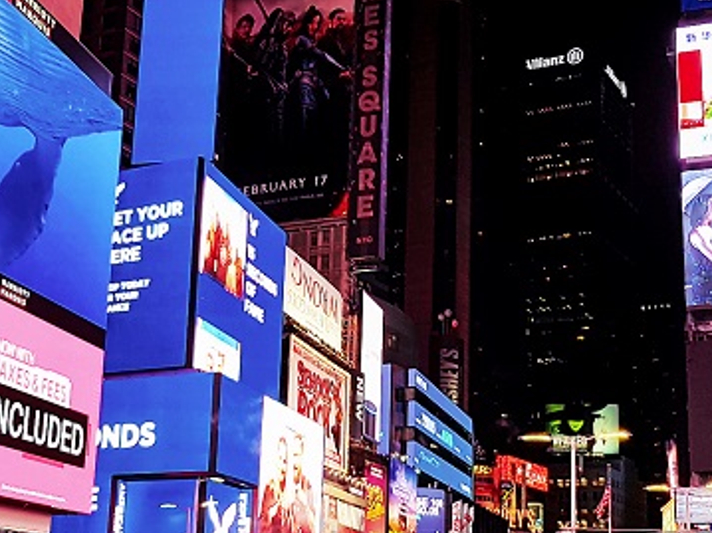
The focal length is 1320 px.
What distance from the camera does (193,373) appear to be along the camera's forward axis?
4435 cm

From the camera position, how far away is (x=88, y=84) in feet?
103

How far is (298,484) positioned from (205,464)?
8609mm

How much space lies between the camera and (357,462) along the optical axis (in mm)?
69152

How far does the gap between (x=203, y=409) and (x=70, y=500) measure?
13069mm

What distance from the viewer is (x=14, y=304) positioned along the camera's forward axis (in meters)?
28.4

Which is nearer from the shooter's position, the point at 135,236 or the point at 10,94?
the point at 10,94

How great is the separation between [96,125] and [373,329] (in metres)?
42.9

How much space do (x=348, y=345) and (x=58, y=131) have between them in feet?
129

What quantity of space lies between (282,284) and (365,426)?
2025cm

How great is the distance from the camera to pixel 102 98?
3208 cm

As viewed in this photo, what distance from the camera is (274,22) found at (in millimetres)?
65092

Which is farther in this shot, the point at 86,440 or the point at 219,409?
the point at 219,409

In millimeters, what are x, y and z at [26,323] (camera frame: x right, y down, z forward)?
(-7074, 1223, 28781)

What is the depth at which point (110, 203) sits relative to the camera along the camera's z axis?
32894 mm

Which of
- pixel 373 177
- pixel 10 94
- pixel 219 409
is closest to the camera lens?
pixel 10 94

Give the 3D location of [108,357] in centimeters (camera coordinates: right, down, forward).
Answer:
(-846, 309, 4570)

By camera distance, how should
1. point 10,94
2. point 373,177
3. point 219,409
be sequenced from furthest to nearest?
point 373,177 → point 219,409 → point 10,94

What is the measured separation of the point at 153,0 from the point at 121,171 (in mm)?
7942

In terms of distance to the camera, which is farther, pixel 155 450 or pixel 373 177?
pixel 373 177

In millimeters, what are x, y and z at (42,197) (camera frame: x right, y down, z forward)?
(-6979, -1558, 29665)

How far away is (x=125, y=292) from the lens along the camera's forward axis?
45752 mm

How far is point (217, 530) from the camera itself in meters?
44.0
